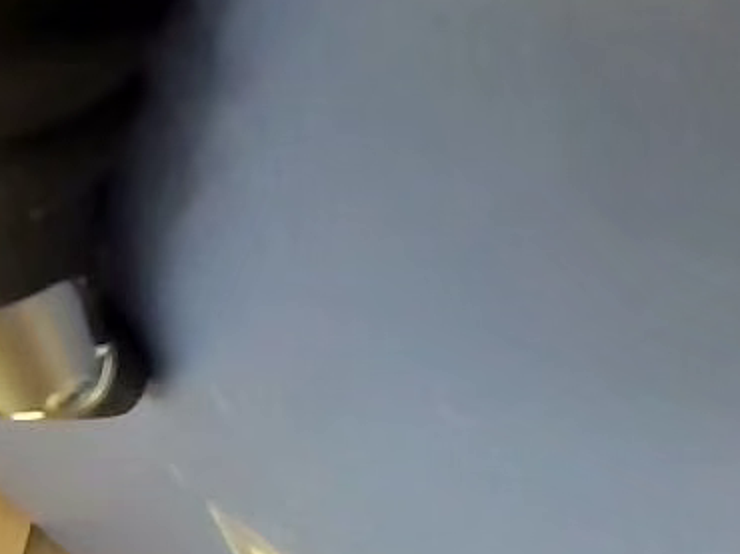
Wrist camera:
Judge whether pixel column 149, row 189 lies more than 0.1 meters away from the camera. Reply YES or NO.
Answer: NO
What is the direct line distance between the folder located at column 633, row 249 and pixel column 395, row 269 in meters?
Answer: ~0.018 meters
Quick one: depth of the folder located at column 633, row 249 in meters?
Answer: ~0.038 meters
